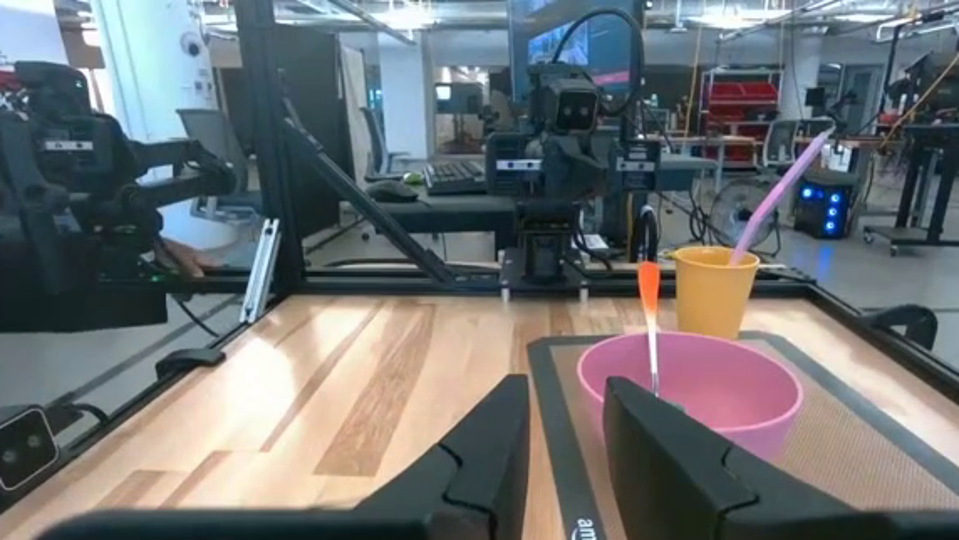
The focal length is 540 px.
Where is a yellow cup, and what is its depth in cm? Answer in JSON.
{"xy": [713, 284], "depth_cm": 52.2}
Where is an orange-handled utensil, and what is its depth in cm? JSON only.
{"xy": [646, 269], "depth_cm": 47.4}
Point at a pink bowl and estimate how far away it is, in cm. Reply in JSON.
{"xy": [736, 391], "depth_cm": 41.7}
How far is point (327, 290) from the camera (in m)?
0.777
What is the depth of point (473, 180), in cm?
121.3
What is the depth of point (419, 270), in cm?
76.8
